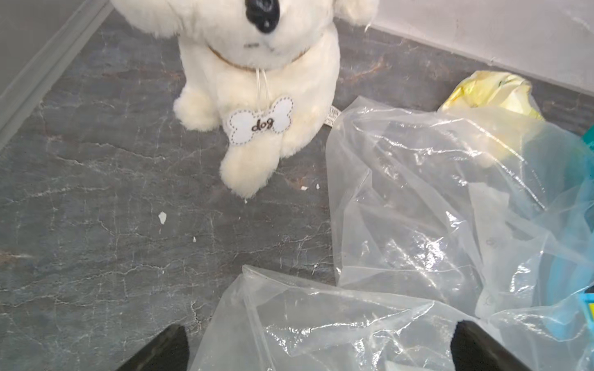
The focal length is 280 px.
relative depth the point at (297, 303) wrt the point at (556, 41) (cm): -15.9
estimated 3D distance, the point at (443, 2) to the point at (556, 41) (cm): 19.7
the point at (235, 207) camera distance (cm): 26.3
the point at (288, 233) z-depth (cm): 25.7
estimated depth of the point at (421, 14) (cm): 39.3
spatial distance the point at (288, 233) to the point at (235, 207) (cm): 5.5
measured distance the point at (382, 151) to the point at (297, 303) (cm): 17.7
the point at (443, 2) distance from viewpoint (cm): 37.6
